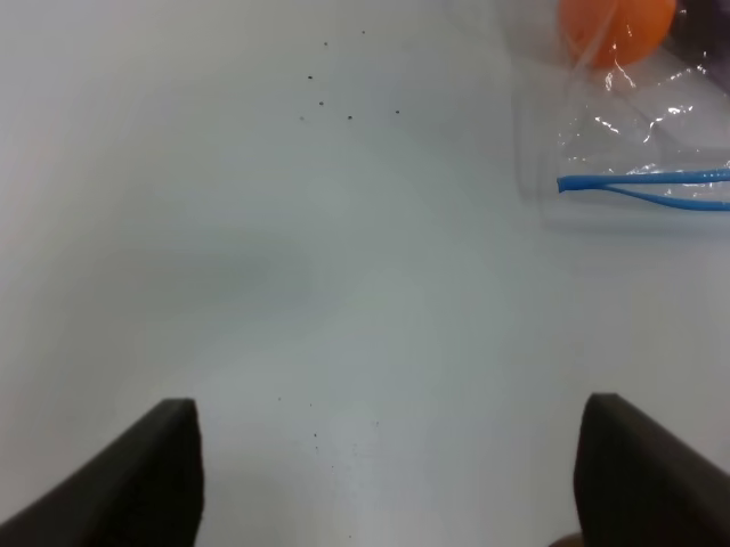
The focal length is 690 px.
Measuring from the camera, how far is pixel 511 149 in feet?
1.55

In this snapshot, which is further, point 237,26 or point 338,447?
point 237,26

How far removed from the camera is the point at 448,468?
1.198ft

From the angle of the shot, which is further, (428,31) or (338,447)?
(428,31)

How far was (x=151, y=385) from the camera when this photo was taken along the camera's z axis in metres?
0.39

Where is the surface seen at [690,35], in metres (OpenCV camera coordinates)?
(0.233, -0.177, 0.509)

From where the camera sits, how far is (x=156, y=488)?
0.10 meters

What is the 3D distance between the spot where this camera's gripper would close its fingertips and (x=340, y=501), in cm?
24.9

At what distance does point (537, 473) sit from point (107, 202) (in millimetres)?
309

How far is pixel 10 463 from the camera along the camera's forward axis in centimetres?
35.9

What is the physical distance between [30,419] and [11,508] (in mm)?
47

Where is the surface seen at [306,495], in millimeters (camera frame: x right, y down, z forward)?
(-33, 112, 358)

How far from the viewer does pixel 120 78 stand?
1.608 ft

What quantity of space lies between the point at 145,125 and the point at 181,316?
149 millimetres

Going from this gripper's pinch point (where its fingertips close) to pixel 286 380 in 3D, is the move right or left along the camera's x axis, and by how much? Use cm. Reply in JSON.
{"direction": "left", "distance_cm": 5.1}

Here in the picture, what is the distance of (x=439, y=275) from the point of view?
1.394 feet

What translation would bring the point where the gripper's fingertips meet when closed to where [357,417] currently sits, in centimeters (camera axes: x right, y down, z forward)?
(-1.1, 4.6, 25.4)

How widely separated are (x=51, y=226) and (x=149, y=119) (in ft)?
0.32

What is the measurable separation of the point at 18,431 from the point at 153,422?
30.4cm

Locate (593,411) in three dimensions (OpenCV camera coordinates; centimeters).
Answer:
(3.7, 2.2, 11.6)

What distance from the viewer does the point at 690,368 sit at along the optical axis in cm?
39.2

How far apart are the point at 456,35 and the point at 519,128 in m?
0.09

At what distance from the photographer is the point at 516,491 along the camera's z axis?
0.36 m

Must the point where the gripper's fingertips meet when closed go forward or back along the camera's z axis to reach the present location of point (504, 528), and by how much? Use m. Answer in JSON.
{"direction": "forward", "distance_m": 0.228}

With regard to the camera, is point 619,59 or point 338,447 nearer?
point 338,447
